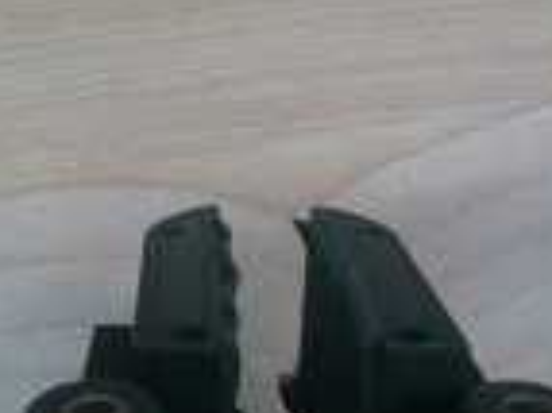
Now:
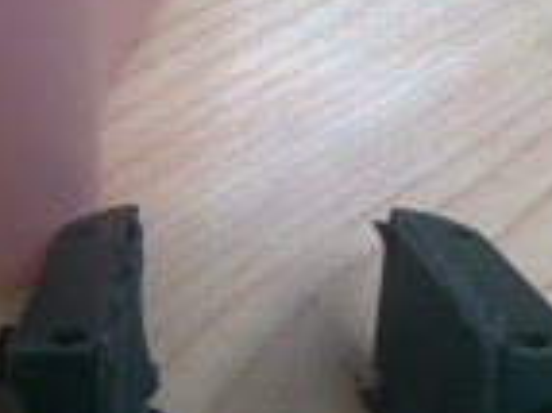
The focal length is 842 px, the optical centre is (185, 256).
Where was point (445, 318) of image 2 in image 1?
on the gripper
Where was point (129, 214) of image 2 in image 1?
on the gripper
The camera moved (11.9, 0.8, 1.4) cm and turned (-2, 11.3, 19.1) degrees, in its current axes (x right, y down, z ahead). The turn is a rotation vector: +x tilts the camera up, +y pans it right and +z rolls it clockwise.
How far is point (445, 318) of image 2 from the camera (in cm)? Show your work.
In image 1: it moves with the camera, so can't triangulate
Estimated depth ≈ 7.7 cm
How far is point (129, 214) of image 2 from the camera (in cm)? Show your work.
In image 1: it moves with the camera, so can't triangulate
Estimated depth ≈ 9.3 cm
